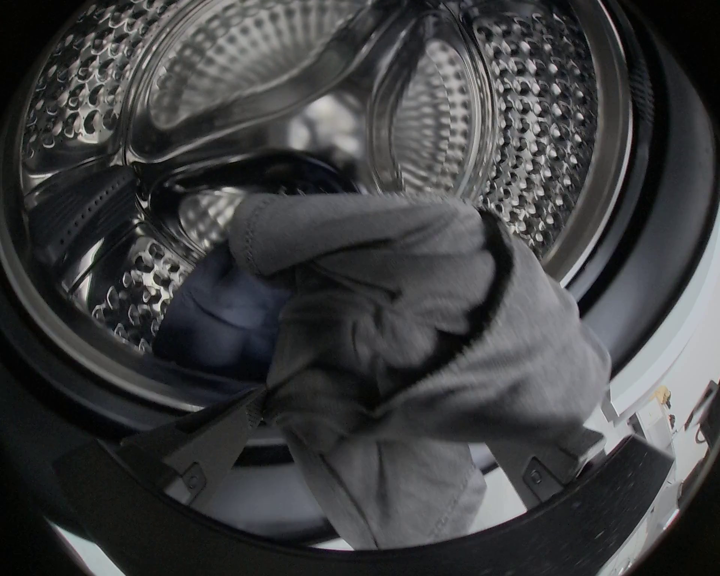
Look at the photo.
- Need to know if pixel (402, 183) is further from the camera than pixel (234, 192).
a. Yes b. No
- a.
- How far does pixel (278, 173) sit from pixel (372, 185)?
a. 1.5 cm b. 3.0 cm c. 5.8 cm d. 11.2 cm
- d.
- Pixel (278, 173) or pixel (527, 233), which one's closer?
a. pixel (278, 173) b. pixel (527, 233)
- a.
